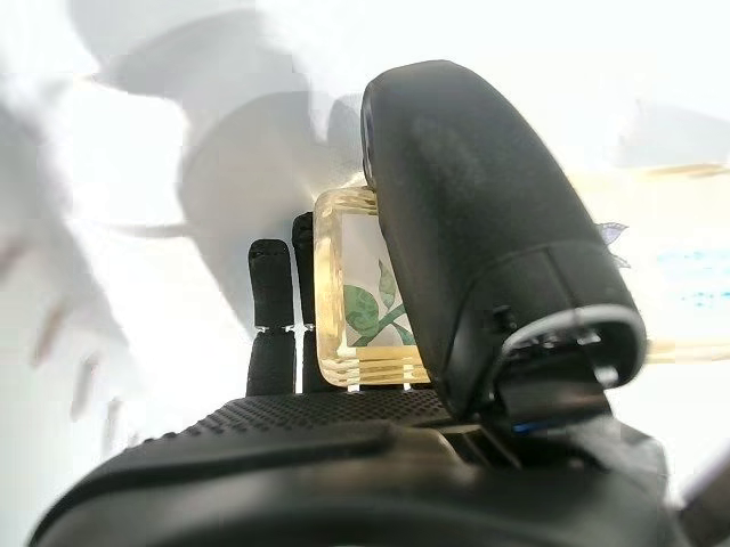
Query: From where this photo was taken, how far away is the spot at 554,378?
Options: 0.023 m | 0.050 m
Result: 0.050 m
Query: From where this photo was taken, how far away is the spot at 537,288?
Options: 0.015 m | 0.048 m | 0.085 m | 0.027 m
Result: 0.048 m
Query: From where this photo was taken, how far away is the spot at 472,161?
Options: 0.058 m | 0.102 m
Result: 0.058 m
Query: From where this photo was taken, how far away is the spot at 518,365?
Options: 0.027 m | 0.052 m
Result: 0.052 m
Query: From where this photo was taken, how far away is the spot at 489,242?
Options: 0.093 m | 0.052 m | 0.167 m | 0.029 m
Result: 0.052 m
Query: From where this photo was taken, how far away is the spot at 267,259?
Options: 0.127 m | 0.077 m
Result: 0.127 m
